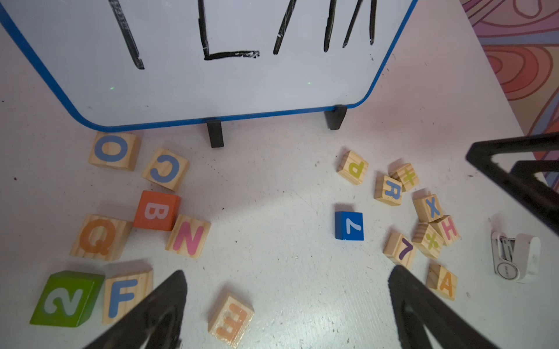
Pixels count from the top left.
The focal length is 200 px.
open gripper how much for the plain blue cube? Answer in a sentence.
The span of the plain blue cube from edge to edge is 3.2 centimeters.
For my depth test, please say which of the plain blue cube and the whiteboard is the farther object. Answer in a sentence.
When the plain blue cube and the whiteboard are compared by camera distance, the farther is the plain blue cube.
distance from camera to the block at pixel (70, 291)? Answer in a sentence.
The distance from the camera to the block at pixel (70, 291) is 14.4 centimeters.
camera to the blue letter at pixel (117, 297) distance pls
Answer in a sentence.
In camera coordinates, the blue letter at pixel (117, 297) has a depth of 15.2 centimeters.
